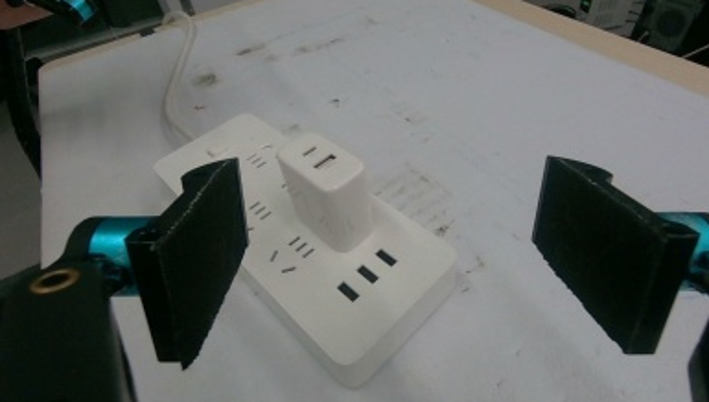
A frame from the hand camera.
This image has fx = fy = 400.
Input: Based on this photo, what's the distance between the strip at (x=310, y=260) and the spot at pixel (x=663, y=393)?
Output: 178 millimetres.
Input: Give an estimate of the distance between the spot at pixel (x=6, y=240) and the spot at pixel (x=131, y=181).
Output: 1454 millimetres.
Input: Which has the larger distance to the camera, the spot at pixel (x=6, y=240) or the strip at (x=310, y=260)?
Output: The spot at pixel (x=6, y=240).
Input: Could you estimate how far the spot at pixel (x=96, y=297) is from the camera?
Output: 62 millimetres.
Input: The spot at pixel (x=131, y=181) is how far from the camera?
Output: 331 millimetres.
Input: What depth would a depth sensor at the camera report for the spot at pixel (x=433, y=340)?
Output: 209 millimetres.
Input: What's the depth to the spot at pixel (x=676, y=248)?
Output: 69 millimetres.
